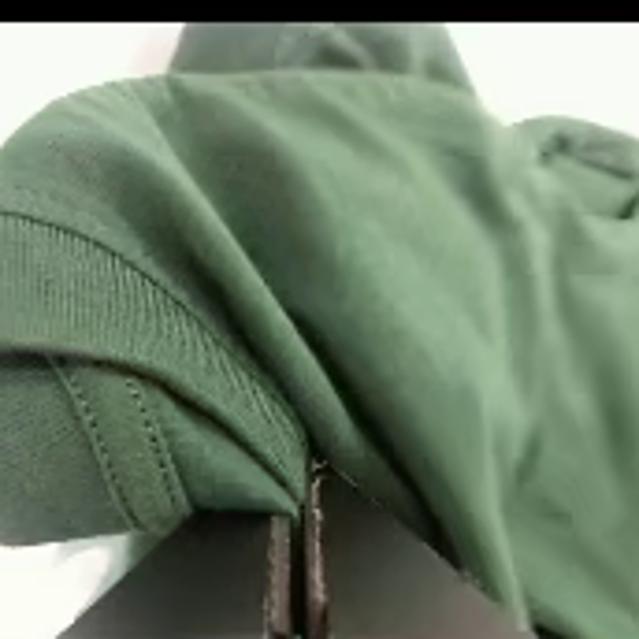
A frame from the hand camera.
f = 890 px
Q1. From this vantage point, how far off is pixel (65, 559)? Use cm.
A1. Close to 21.2 cm.

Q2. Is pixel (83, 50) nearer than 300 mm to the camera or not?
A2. Yes.

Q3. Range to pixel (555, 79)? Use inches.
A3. The camera is 12.5 in from pixel (555, 79).

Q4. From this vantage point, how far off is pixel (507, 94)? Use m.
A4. The depth is 0.299 m.

